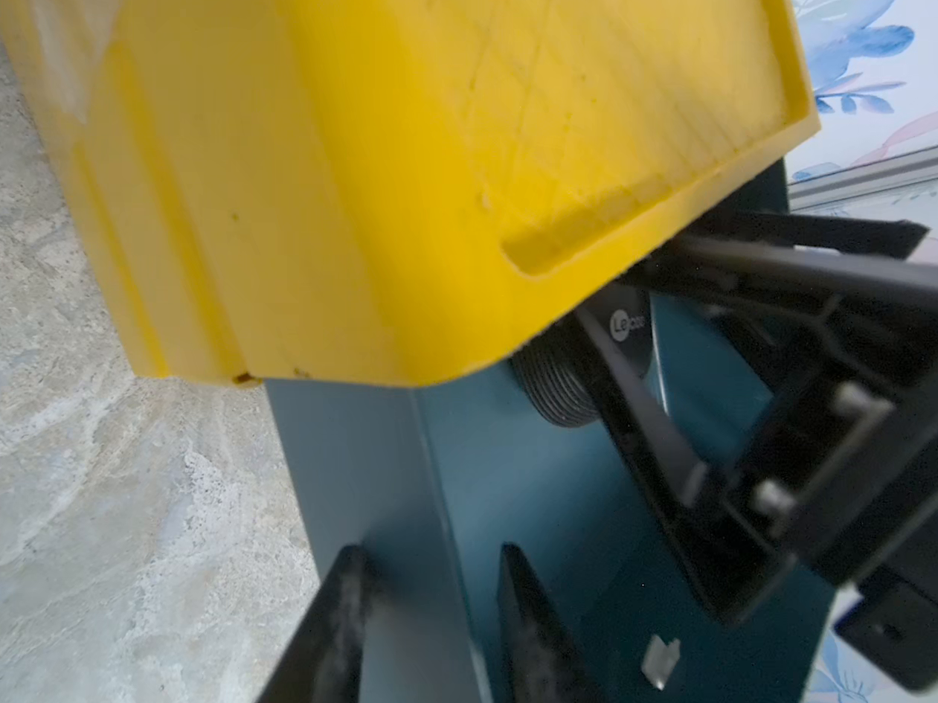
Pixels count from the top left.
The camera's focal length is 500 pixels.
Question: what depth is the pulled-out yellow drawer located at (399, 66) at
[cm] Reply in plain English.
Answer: Maybe 5.5 centimeters.

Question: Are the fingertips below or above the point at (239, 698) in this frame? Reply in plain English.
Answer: In the frame, the fingertips are above the point at (239, 698).

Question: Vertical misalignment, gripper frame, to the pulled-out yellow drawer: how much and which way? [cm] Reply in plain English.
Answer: Estimate: 8.3 centimeters up.

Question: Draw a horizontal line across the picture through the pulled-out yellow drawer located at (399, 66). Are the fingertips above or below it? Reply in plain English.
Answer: In the picture, the fingertips are below the pulled-out yellow drawer located at (399, 66).

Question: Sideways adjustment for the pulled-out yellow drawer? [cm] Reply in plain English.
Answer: Close to 0.4 centimeters to the left.

